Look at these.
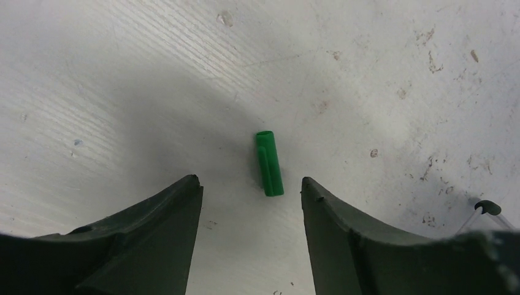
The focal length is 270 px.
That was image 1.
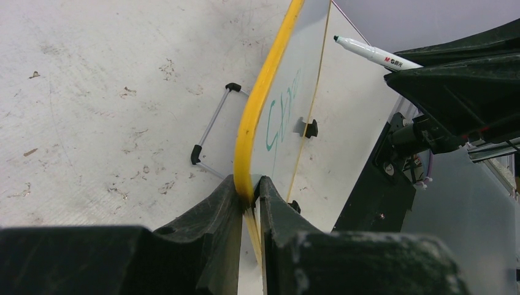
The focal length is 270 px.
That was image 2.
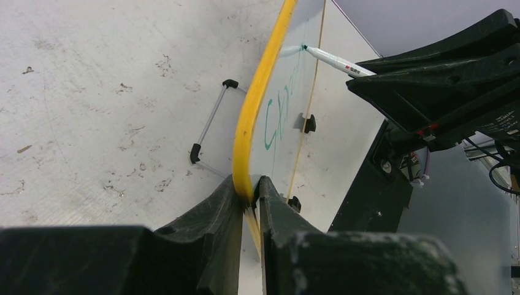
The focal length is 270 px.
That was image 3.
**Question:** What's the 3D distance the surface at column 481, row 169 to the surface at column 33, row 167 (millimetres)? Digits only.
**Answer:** 1028

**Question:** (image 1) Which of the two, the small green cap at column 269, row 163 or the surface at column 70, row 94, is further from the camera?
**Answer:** small green cap at column 269, row 163

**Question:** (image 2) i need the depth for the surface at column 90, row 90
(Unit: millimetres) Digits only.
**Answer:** 323

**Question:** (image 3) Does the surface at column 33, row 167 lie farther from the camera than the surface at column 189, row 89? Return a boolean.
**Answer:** False

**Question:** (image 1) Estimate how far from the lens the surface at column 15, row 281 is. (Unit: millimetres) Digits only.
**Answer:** 41

